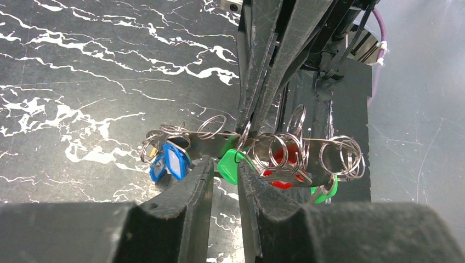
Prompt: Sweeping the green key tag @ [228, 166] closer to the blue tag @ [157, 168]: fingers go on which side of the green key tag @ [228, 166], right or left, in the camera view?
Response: Right

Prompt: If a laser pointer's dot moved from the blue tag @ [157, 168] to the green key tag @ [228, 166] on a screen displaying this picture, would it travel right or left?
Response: Right

